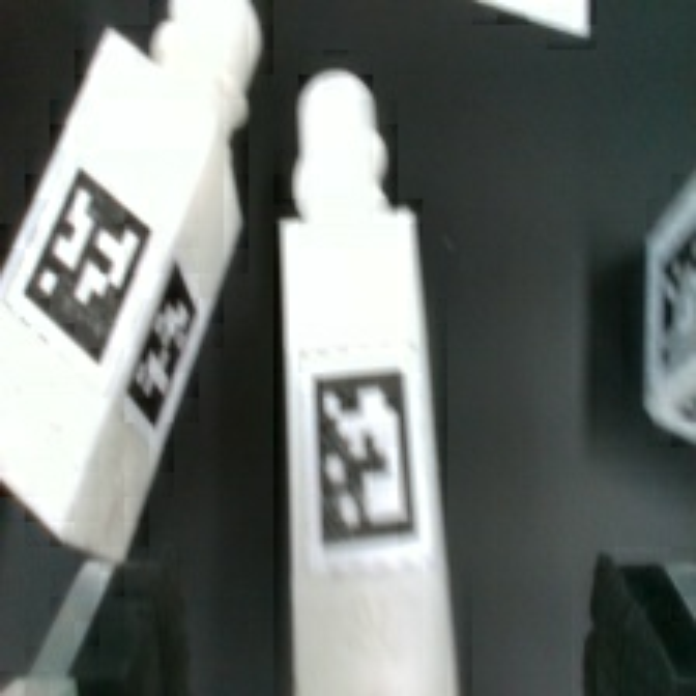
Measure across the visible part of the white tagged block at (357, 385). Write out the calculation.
Actual size ≈ 3.0 cm
Edges: (287, 390), (426, 381)
Size in pixels = √((426 − 287)² + (390 − 381)²) = 139 px
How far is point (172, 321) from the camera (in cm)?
11.8
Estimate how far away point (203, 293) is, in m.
0.130
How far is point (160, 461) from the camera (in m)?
0.128
